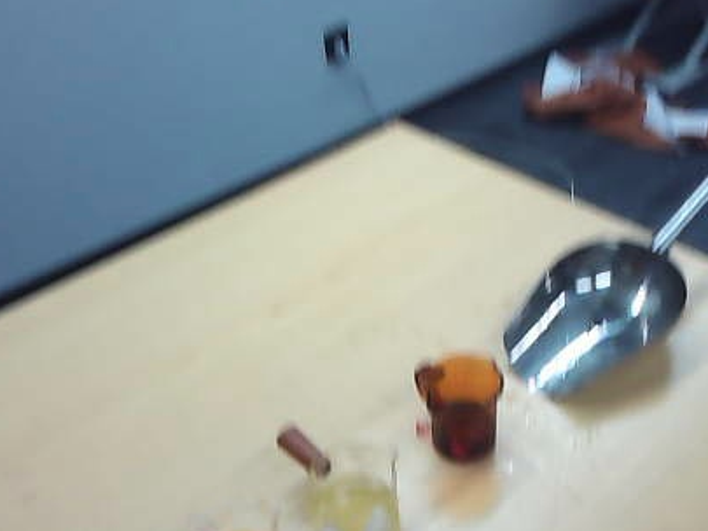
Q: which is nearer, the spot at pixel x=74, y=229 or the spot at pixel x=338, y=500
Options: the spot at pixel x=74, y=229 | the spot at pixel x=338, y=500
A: the spot at pixel x=338, y=500
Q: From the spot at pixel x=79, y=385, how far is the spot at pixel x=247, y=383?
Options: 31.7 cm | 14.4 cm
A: 14.4 cm
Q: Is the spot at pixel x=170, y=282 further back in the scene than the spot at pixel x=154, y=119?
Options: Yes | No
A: No
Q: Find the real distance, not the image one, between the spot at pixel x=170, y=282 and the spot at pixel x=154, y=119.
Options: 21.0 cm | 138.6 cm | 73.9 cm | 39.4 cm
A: 138.6 cm
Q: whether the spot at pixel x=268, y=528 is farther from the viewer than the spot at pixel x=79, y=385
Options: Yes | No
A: No
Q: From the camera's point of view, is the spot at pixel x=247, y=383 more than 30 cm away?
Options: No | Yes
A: Yes
